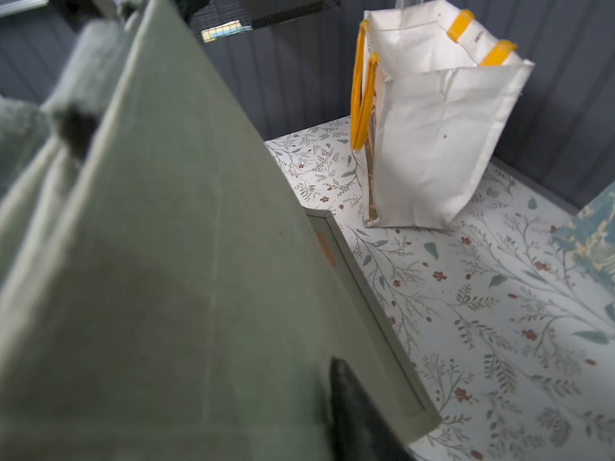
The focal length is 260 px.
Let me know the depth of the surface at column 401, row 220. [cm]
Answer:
44.9 cm.
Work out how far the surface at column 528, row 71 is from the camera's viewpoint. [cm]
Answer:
28.8 cm.
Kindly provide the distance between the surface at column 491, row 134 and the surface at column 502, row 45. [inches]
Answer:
3.9 in.
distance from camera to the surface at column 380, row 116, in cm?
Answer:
33.5 cm.
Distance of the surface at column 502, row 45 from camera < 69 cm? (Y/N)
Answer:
Y.
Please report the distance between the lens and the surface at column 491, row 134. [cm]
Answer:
34.2 cm.
